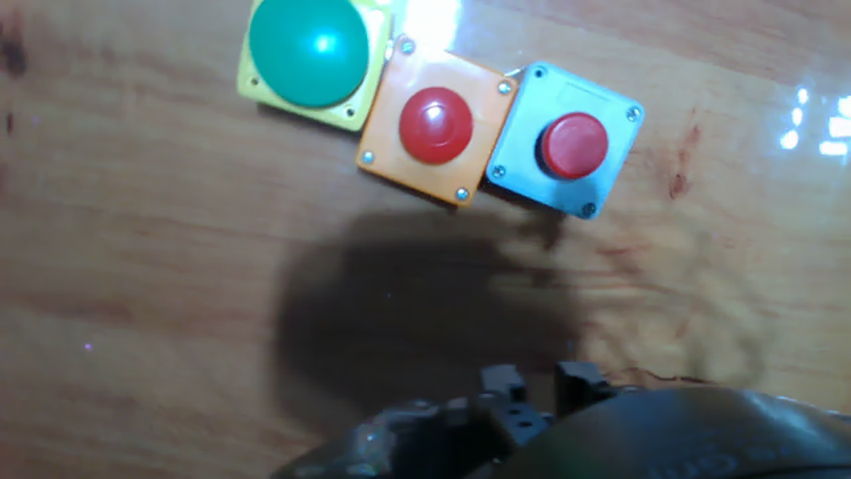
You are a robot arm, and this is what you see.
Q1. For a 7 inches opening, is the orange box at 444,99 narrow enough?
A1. yes

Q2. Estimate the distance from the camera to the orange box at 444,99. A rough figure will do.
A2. 13 inches

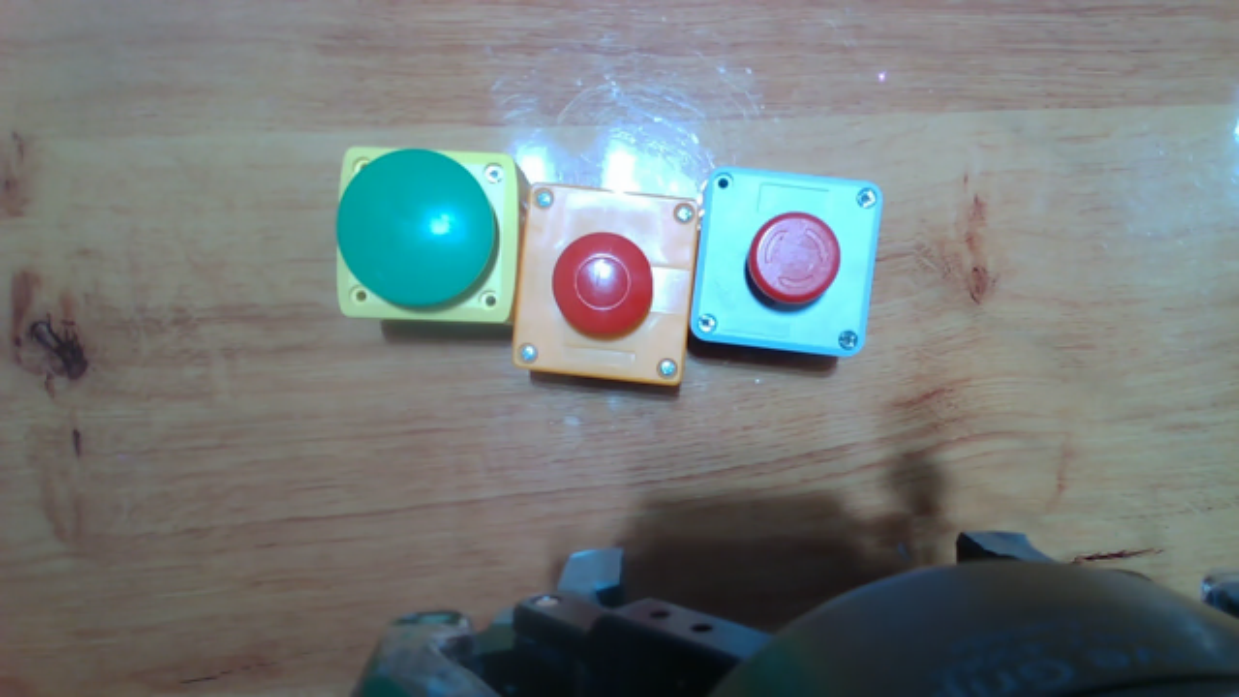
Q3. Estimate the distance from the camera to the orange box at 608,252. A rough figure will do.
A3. 13 inches

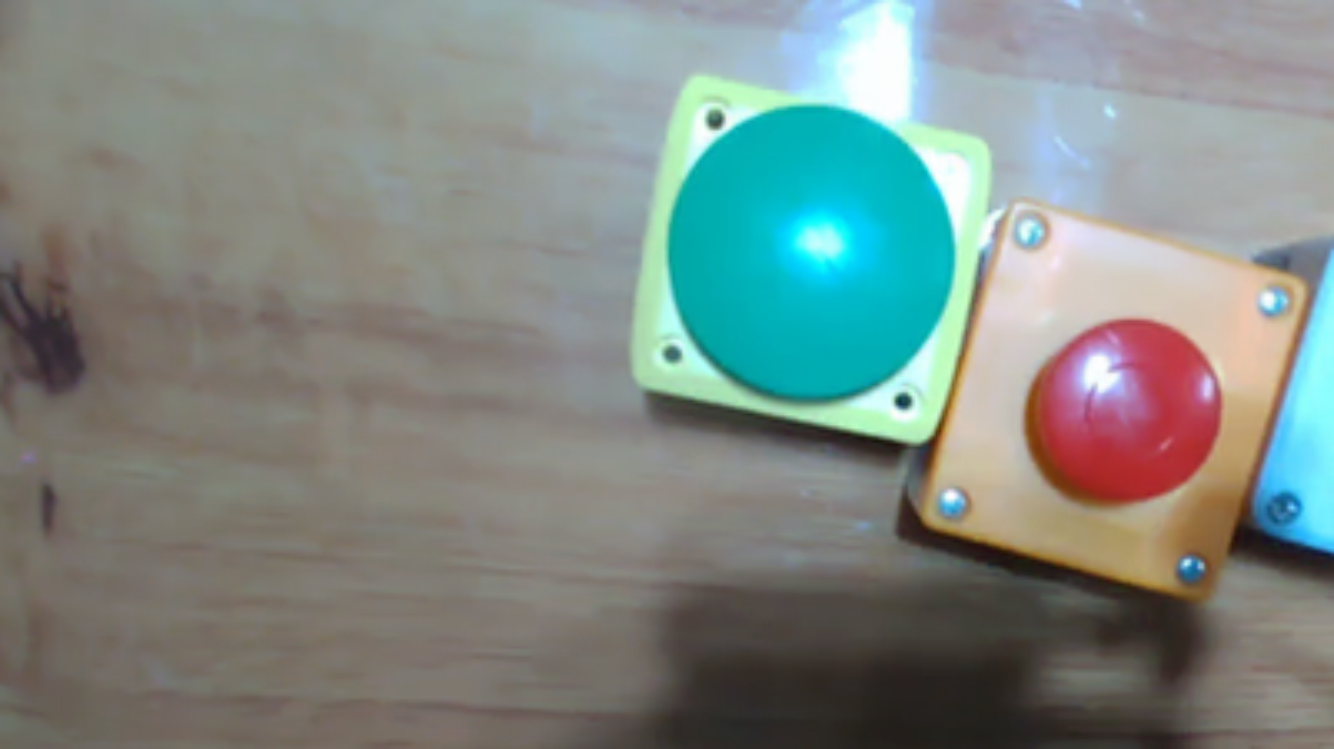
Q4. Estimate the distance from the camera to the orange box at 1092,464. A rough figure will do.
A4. 13 inches

